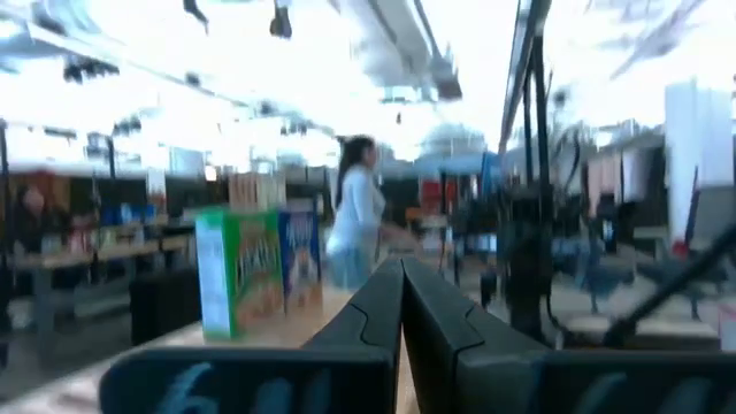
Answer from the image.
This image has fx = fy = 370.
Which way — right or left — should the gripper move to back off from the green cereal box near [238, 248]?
Right.

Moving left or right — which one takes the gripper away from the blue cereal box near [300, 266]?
Right.

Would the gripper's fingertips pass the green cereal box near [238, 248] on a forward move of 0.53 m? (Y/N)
Y.

